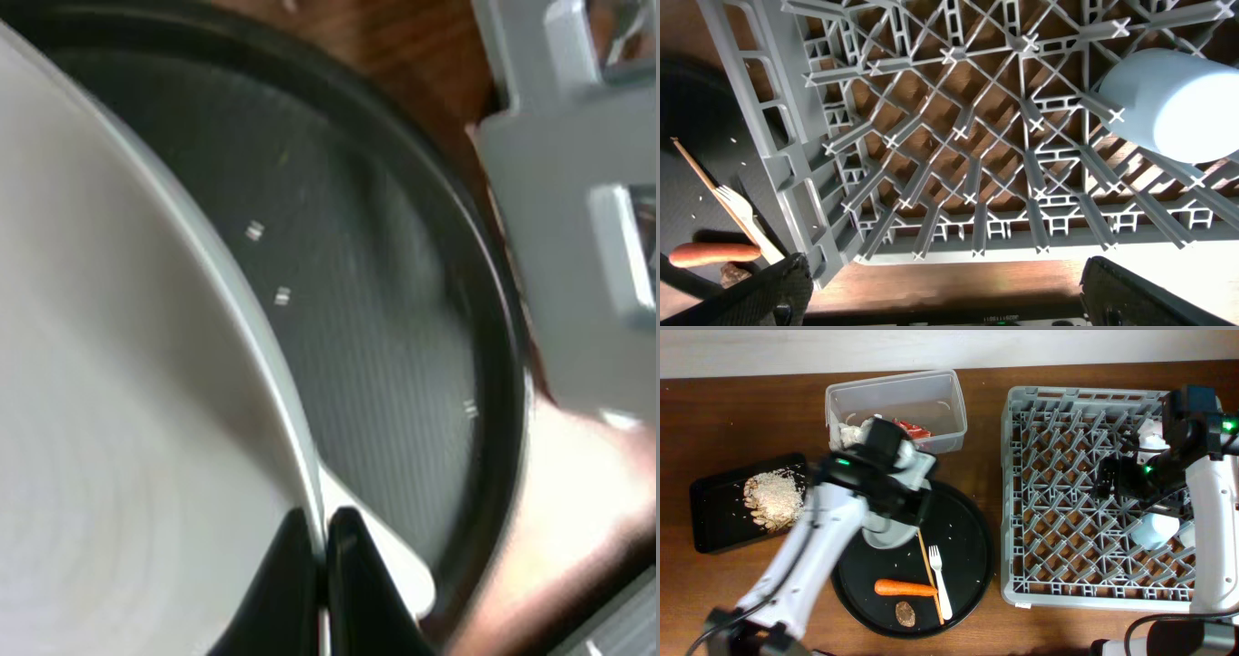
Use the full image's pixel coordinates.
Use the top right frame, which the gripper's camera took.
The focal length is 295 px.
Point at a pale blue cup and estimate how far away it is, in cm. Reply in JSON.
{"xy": [1171, 100], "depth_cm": 17.3}
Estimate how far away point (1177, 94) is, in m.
0.171
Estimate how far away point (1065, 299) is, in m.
0.368
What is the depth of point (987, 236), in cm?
33.4
